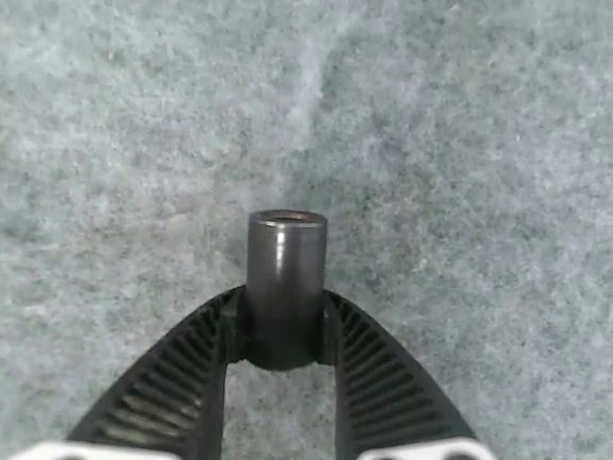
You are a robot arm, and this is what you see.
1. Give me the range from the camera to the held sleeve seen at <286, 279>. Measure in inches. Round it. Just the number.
5
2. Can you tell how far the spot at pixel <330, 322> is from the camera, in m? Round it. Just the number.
0.12
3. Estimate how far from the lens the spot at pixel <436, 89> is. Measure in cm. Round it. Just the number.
14
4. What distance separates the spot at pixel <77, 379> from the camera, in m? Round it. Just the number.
0.13
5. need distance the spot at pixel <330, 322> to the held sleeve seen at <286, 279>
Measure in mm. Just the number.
15
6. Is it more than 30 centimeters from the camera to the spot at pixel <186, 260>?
Nope
